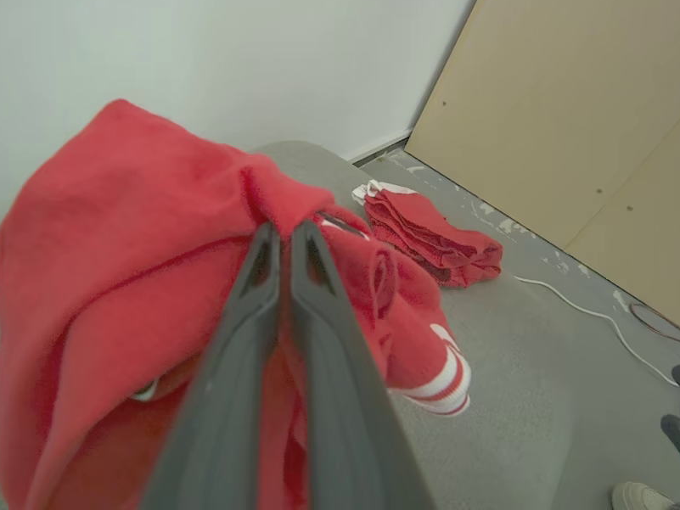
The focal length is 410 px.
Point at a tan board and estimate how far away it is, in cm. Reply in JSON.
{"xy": [609, 25], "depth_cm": 84.9}
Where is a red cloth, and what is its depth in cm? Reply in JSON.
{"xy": [459, 254], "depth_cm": 44.5}
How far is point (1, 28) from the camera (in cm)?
39.9
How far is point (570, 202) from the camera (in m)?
1.040
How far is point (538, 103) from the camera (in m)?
0.996
